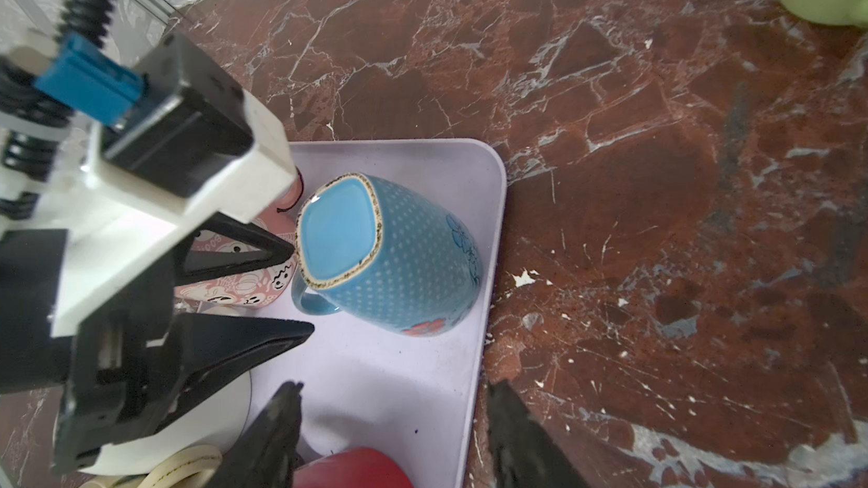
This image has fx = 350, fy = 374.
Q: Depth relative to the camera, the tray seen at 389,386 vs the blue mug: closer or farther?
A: farther
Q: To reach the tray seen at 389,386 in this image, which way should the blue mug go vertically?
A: down
